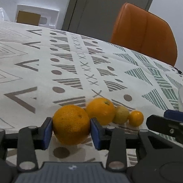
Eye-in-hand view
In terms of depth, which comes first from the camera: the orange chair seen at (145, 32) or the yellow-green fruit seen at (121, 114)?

The yellow-green fruit.

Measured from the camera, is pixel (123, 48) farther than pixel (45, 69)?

Yep.

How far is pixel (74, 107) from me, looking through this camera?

About 14.8 cm.

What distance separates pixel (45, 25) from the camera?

About 148.7 cm.

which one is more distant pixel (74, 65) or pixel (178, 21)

Pixel (178, 21).

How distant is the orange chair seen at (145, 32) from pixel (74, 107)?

About 78.6 cm.

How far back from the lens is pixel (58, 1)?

About 136.7 cm.

